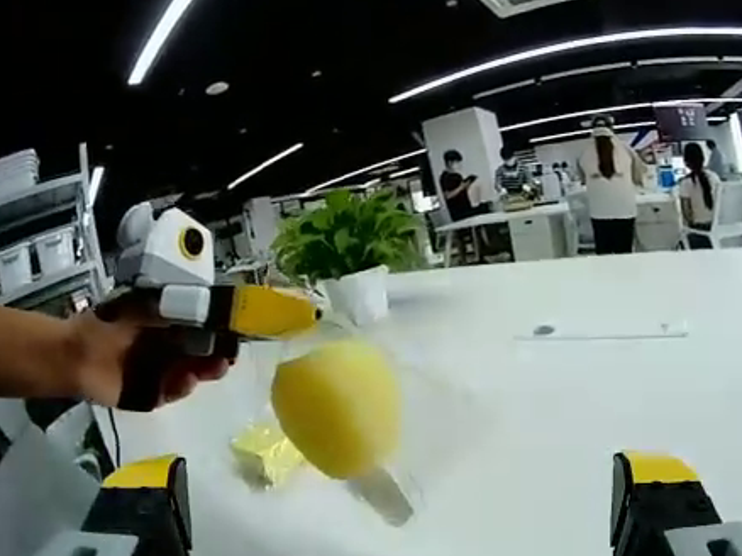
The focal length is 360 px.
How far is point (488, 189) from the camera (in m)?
5.461
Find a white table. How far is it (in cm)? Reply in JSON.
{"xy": [671, 412], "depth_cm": 28.1}
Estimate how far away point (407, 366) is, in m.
0.570
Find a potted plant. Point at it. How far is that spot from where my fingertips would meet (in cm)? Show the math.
Where the fingertips would meet: pixel (430, 449), depth ~ 12.8 cm
Potted plant: pixel (348, 251), depth ~ 78.6 cm
Forward = object depth - fingertip depth = 78.6 - 12.8 = 65.8 cm
Right of the fingertips ~ -12.9 cm
Down from the fingertips ~ -17.0 cm
Total distance = sqrt(forward**2 + right**2 + down**2) = sqrt(65.8**2 + (-12.9)**2 + (-17.0)**2) = 69.2 cm
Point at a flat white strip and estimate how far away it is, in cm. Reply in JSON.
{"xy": [602, 329], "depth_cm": 51.3}
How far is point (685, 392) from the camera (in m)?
0.298
